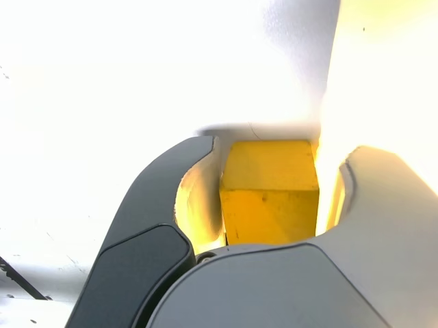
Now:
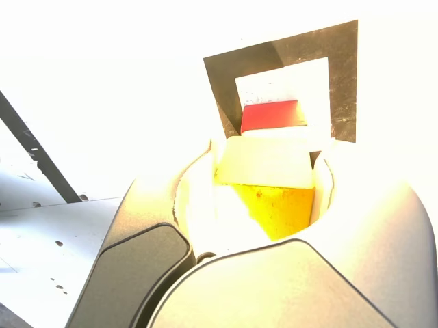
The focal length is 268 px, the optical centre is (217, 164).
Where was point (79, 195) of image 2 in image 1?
[45, 296]
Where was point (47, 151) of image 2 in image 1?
[13, 267]
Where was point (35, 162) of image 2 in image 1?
[5, 272]
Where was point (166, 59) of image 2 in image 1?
[95, 231]
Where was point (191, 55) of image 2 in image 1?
hidden
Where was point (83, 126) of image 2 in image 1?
[39, 257]
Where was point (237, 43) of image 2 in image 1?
hidden
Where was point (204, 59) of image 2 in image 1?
hidden
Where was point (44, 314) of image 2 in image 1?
out of view
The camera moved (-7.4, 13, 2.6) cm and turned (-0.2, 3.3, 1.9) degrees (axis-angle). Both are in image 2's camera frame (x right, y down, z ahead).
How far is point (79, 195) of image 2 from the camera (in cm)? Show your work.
In image 1: (45, 296)
Lens distortion: small
Corrected for the turn = (45, 296) rotated by (0.2, -3.3, -1.9) degrees = (27, 306)
Disparity in y = 306 - 195 = 111 px
Pixels from centre = 306 - 164 = 142 px
Depth = (focal length · move down - pixels from centre · move ahead) / disparity = (268 · 13 - 142 · 2.6) / 111 = (3484 - 369.2) / 111 = 3114.8 / 111 = 28.1 cm
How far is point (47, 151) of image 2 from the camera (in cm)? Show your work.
In image 1: (13, 267)
Lens distortion: small
Corrected for the turn = (13, 267) rotated by (0.2, -3.3, -1.9) degrees = (-8, 278)
Disparity in y = 278 - 151 = 127 px
Pixels from centre = 278 - 164 = 114 px
Depth = (focal length · move down - pixels from centre · move ahead) / disparity = (268 · 13 - 114 · 2.6) / 127 = (3484 - 296.4) / 127 = 3187.6 / 127 = 25.1 cm
